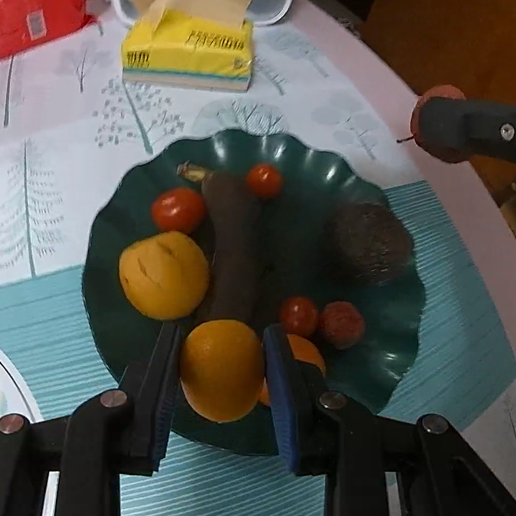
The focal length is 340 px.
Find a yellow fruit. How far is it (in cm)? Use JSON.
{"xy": [162, 280], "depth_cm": 18.2}
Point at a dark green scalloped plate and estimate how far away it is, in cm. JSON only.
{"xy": [392, 362], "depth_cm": 20.0}
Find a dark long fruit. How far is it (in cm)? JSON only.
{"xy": [232, 254], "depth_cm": 20.8}
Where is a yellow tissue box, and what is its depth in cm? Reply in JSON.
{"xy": [188, 52], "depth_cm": 29.7}
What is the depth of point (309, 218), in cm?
26.2
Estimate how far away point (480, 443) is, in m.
0.19
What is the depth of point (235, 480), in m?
0.18
